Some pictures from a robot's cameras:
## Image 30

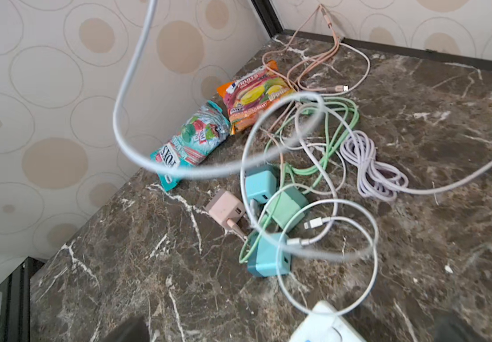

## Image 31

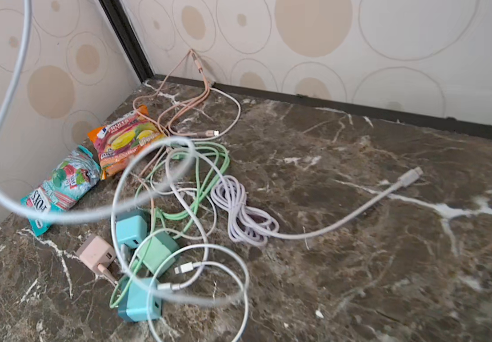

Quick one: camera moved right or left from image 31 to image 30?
left
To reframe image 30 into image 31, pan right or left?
right
